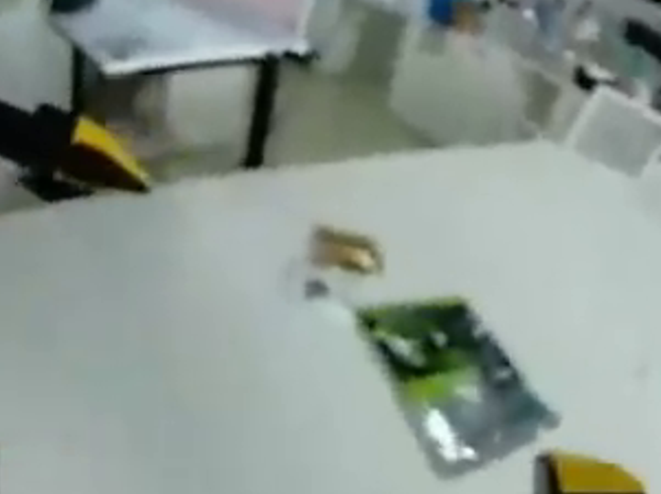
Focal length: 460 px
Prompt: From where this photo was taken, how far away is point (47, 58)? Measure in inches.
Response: 52.1 in

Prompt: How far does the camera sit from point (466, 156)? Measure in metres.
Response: 0.744 m

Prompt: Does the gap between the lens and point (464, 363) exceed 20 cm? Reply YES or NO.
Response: YES

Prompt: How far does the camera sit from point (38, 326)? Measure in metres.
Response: 0.277 m

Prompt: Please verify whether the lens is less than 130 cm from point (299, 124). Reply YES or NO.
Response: NO

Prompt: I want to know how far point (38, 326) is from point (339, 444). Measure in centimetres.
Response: 22.0 cm

